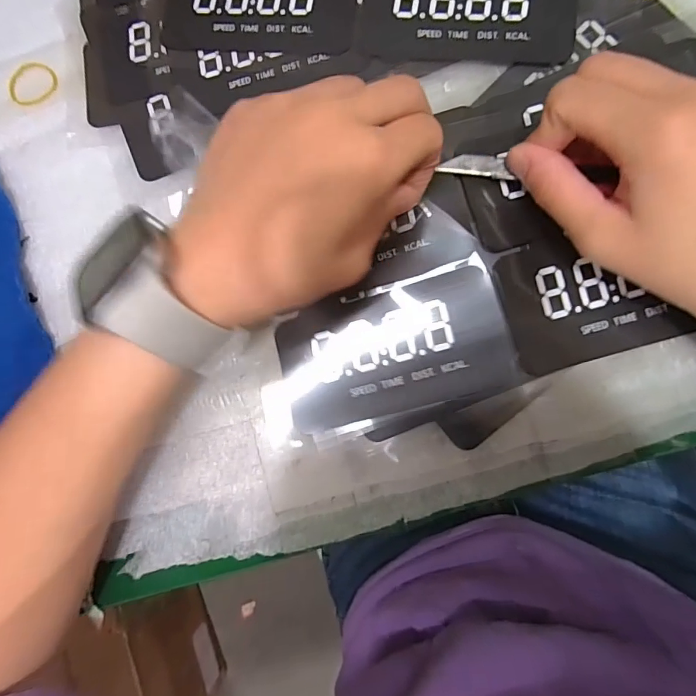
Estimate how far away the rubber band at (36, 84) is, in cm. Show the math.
Edge pixels: (7, 85), (59, 85)
Physical span ~ 3.1 cm
Span in the image = 59 - 7 = 52 px
Focal length ~ 450 px
Distance = focal length * physical span / span in the image = 450 * 3.1 / 52 = 26.8 cm
